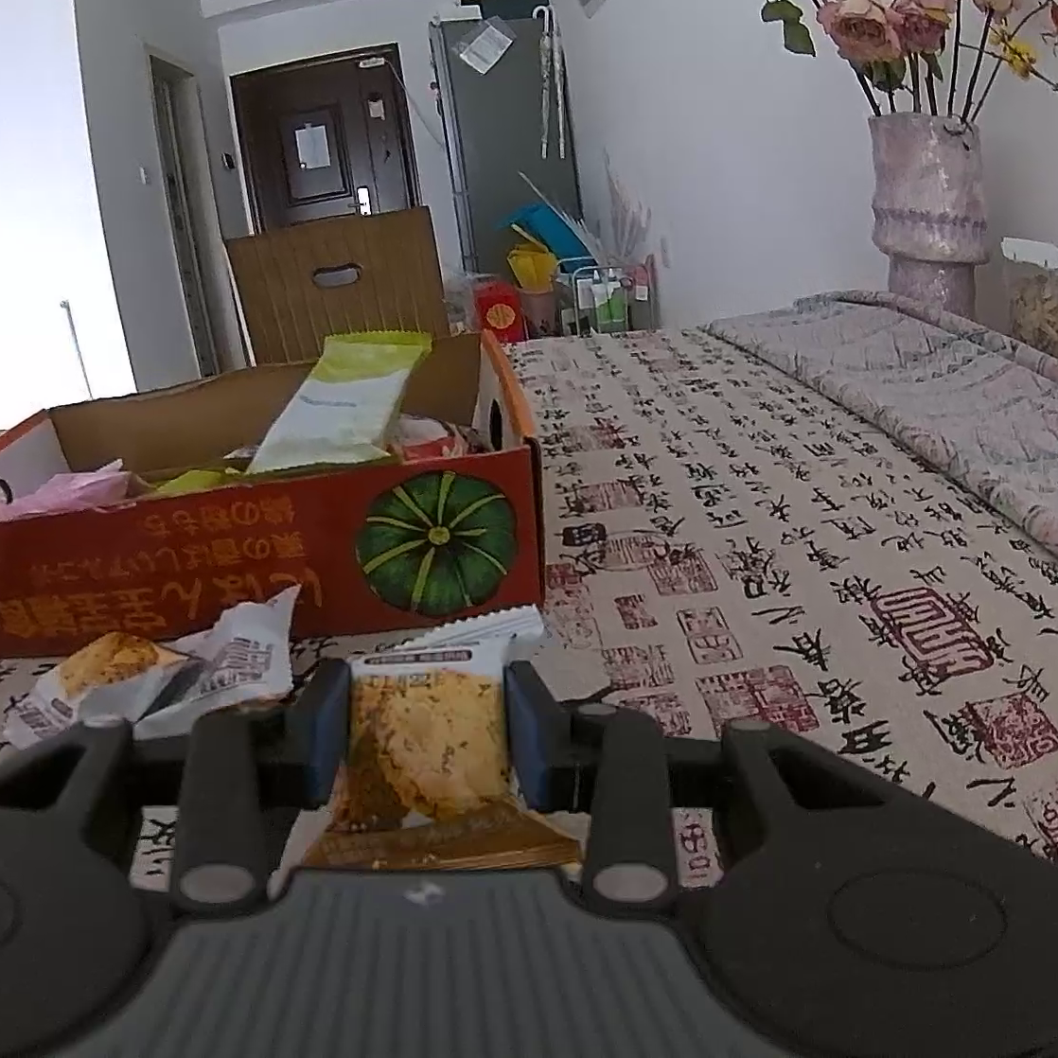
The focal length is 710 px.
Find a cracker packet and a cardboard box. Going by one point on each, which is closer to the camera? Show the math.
Cracker packet: pixel (427, 756), depth ≈ 11.4 cm
Cardboard box: pixel (311, 282), depth ≈ 124.2 cm
Comparison: 11.4 < 124.2
Closer to the camera: cracker packet
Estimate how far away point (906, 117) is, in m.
0.477
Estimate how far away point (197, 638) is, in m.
0.247
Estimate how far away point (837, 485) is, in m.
0.330
